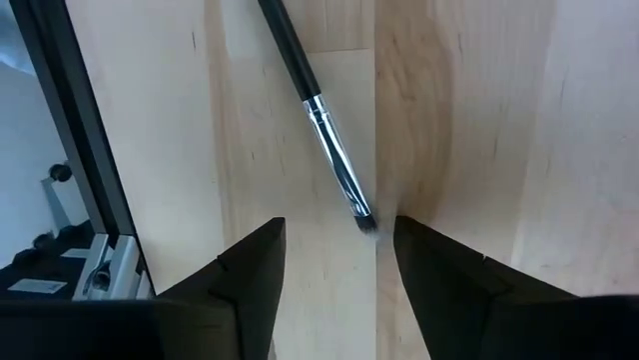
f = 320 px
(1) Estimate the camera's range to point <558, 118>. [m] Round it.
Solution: 0.09 metres
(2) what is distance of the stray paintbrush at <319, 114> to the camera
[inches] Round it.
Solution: 4 inches
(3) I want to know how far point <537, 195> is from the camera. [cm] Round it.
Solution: 10 centimetres
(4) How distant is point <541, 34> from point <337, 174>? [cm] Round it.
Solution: 7 centimetres
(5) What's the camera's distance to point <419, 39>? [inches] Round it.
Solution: 3 inches
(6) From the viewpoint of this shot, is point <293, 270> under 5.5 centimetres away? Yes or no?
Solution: No
